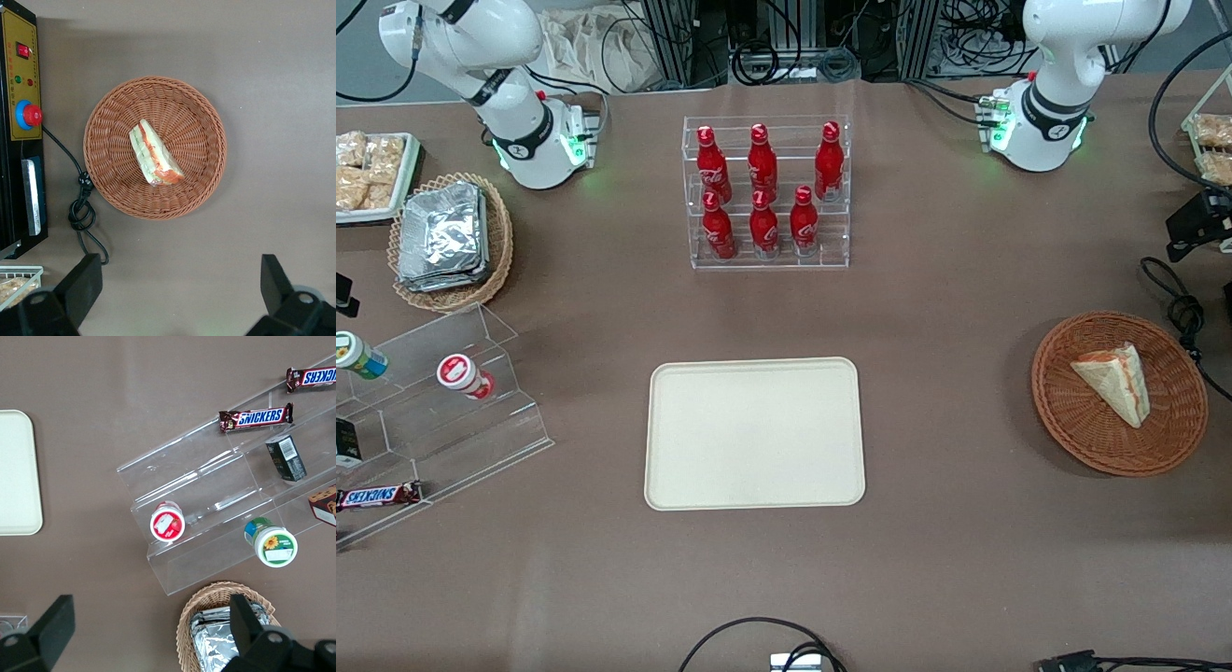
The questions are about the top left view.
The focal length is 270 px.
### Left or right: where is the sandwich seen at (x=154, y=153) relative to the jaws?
Left.

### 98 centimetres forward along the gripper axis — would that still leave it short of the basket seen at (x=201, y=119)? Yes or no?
No.

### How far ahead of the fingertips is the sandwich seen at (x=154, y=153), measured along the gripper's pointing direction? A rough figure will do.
About 35 centimetres.

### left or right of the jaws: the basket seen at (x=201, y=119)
Right.

